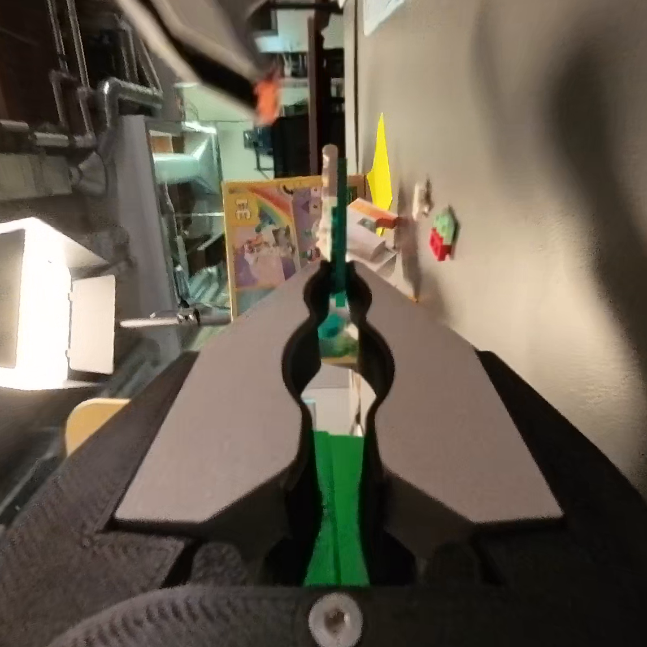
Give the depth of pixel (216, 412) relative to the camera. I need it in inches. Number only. 3.3
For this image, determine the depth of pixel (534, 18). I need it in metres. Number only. 0.110
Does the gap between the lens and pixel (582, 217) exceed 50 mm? Yes
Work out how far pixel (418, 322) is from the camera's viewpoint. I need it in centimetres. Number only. 10.4
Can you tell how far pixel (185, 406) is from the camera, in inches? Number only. 3.3
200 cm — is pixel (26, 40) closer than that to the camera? No
